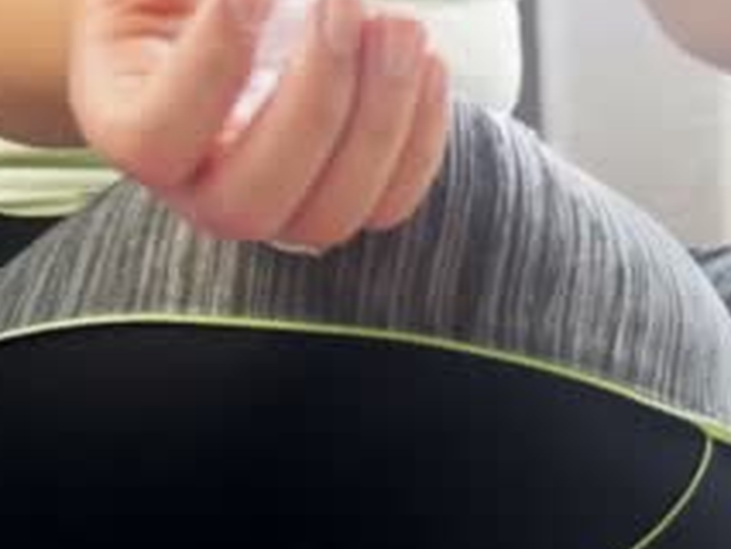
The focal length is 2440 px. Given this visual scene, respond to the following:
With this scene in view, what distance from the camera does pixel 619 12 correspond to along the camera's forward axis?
2.40 metres

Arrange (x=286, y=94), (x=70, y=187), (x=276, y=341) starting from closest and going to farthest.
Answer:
(x=286, y=94), (x=276, y=341), (x=70, y=187)

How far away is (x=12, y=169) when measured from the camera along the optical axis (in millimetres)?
762

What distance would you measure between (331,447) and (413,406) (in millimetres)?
23

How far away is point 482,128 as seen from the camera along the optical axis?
23.8 inches

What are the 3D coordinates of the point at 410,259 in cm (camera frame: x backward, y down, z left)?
(-59, 0, -1)

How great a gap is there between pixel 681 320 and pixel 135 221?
14 centimetres

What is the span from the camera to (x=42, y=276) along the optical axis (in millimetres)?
634

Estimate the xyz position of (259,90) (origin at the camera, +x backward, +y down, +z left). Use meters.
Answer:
(-0.45, -0.03, 0.02)

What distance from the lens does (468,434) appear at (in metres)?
0.61

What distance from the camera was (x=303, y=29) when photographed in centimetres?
43

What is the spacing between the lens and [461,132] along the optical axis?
0.60m

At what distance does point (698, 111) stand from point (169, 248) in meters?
1.78

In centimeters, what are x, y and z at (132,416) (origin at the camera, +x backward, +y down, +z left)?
(-62, 4, 6)

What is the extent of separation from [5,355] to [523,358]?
0.44 ft

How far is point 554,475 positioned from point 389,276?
0.23ft

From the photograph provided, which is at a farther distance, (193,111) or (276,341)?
(276,341)

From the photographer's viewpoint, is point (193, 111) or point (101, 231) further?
point (101, 231)

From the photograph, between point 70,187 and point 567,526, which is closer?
point 567,526

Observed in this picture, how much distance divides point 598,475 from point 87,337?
0.13 metres

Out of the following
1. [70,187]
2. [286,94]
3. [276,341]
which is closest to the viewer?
[286,94]

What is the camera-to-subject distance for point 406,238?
0.59 metres

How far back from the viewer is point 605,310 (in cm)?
62
